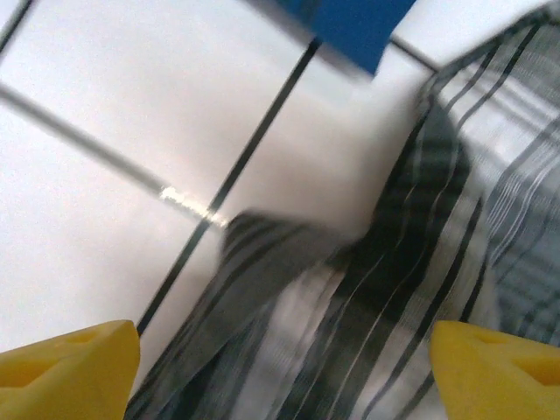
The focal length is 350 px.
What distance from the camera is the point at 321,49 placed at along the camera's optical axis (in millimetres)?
138

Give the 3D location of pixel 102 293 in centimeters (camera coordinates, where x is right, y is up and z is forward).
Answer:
(-7.0, -3.2, 13.7)

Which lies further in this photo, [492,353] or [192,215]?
[192,215]

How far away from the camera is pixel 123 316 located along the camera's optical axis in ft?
0.451

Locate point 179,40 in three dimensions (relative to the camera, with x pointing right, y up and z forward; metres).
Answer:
(-0.039, 0.067, 0.135)

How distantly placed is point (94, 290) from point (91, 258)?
0.013 m

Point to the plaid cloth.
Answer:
(350, 332)

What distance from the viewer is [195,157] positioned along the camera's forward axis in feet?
0.449

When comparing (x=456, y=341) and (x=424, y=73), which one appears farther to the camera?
(x=424, y=73)

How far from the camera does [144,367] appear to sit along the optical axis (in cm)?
13.9

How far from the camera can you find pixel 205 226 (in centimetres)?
13.8

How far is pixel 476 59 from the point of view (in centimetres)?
14.1

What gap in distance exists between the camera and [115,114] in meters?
0.134

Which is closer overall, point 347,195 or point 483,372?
point 483,372

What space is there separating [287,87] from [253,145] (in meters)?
0.027

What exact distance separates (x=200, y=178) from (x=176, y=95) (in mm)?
34

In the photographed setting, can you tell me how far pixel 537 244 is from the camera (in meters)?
0.148
